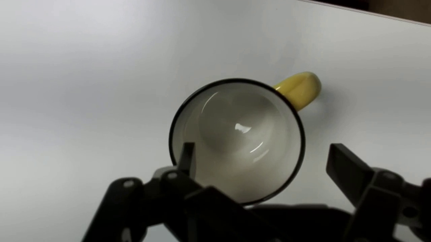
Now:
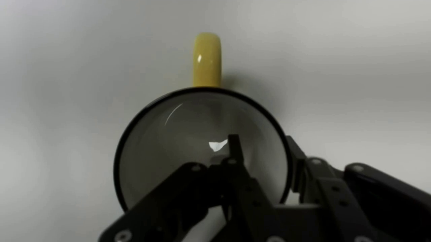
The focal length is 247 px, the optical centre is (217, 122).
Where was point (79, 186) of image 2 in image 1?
out of view
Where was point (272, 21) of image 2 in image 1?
out of view
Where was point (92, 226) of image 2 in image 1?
out of view
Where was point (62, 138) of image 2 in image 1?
out of view
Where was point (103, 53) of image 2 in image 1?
out of view
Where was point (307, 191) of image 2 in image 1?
on the gripper
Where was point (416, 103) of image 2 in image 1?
out of view
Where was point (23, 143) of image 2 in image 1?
out of view
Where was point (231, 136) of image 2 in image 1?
on the gripper
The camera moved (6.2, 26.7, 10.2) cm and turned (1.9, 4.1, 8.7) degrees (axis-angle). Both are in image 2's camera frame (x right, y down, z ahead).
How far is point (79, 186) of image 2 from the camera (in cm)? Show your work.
Match in image 1: out of view, so can't triangulate
Depth ≈ 23.3 cm
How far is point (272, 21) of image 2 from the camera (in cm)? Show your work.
Match in image 1: out of view, so can't triangulate
Depth ≈ 21.3 cm
